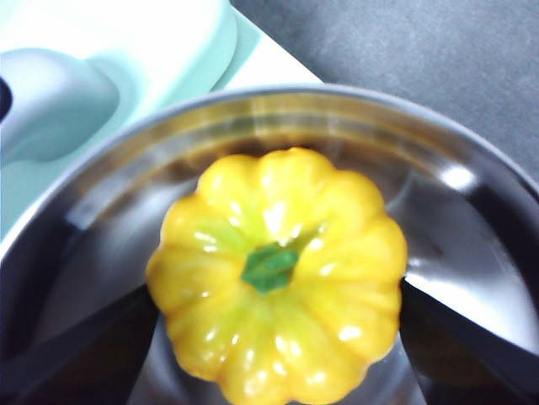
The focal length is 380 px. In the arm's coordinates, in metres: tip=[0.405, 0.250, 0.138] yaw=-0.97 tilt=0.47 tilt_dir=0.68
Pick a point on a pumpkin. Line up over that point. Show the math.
Pumpkin: at (278, 273)
Where the gripper would land: (279, 292)
Gap right in the image ~ 0.000 m
Gap up in the image ~ 0.007 m
Image right, in the arm's axes = (cos(yaw), sin(yaw)) = (cos(-0.97), sin(-0.97)) = (0.565, -0.825)
Image up, in the arm's axes = (-sin(yaw), cos(yaw)) = (0.825, 0.565)
Move = gap right * image right + gap up * image up = 0.000 * (0.565, -0.825) + 0.007 * (0.825, 0.565) = (0.006, 0.004) m
Target = tip + move = (0.405, 0.250) + (0.006, 0.004) = (0.411, 0.254) m
Length of the move = sqrt(0.006**2 + 0.004**2) = 0.007 m
Lined up already (within 0.02 m)? 0.007 < 0.02, so yes
